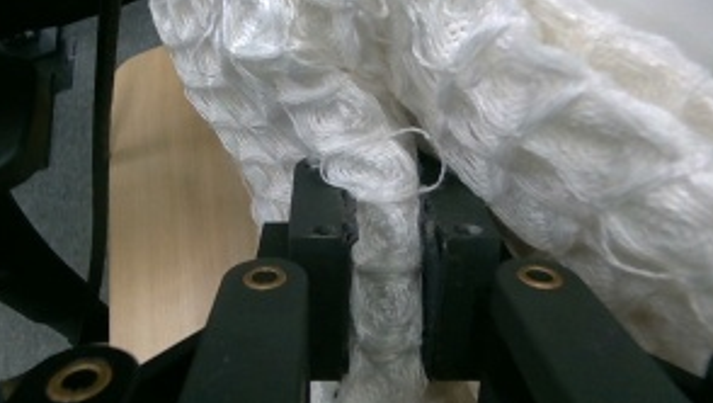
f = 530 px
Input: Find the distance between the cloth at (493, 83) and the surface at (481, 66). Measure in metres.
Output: About 0.003 metres, straight-line.
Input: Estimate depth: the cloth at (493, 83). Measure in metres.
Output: That's 0.080 metres.
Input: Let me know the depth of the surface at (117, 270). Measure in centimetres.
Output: Close to 32.1 centimetres.
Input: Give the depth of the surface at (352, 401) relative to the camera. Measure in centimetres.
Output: The depth is 9.0 centimetres.
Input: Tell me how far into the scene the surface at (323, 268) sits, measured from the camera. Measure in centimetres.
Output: Looks like 7.9 centimetres.
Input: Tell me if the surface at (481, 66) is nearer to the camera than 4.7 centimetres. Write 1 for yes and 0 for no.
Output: 0
